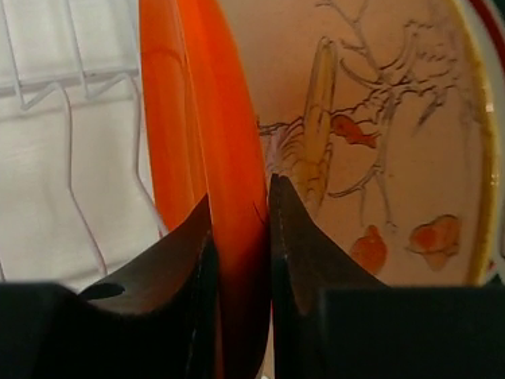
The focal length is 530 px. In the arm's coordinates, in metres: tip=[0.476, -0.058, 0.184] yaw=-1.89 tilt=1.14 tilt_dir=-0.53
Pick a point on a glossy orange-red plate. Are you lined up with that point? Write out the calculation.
Glossy orange-red plate: at (204, 60)
Where the gripper would land, going straight down: (144, 216)
Offset right in the image ≈ -0.025 m, after correcting for the viewing angle (in raw pixels, the point is right of the landing spot)
Offset up in the image ≈ 0.024 m
Image right, in the arm's axes = (cos(yaw), sin(yaw)) = (cos(-1.89), sin(-1.89)) = (-0.314, -0.949)
Image up, in the arm's axes = (-sin(yaw), cos(yaw)) = (0.949, -0.314)
Move = offset right × image right + offset up × image up = -0.025 × (-0.314, -0.949) + 0.024 × (0.949, -0.314) = (0.031, 0.016) m
New position = tip + move = (0.476, -0.058) + (0.031, 0.016) = (0.507, -0.042) m
Length of the move = √(0.031² + 0.016²) = 0.035 m
Lined up (within 0.02 m)? 0.035 ≥ 0.02, so no
